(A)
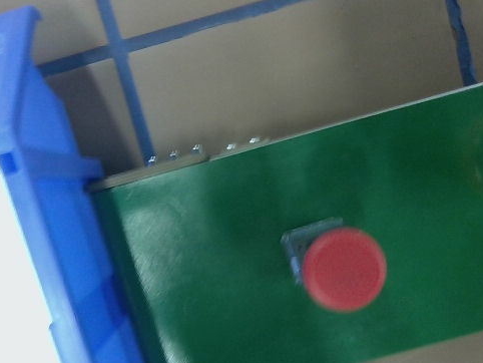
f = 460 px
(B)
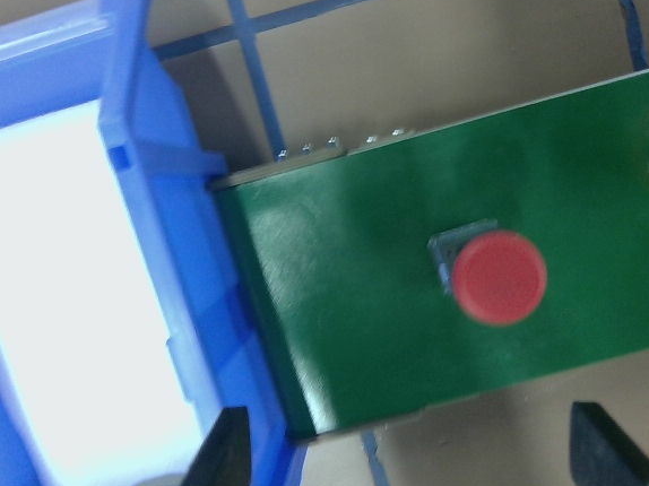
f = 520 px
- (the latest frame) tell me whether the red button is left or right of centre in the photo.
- right
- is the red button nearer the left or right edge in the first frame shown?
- right
